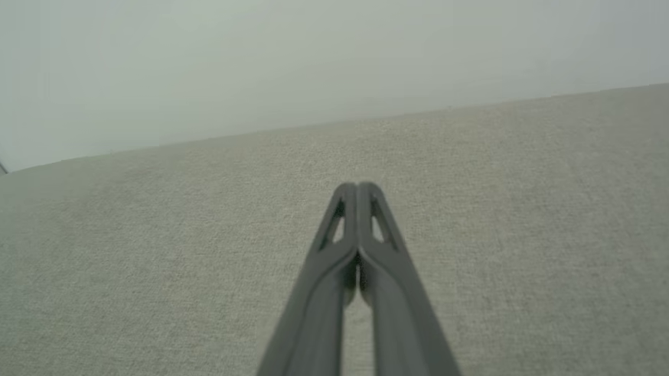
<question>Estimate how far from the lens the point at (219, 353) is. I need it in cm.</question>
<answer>21.5 cm</answer>
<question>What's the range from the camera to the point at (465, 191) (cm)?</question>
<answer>27.8 cm</answer>
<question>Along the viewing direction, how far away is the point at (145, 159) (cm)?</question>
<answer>48.5 cm</answer>
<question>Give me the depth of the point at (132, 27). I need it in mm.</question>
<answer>637 mm</answer>
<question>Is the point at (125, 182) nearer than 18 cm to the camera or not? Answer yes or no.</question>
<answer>No</answer>
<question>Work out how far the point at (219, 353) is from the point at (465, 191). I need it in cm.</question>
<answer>19.7 cm</answer>
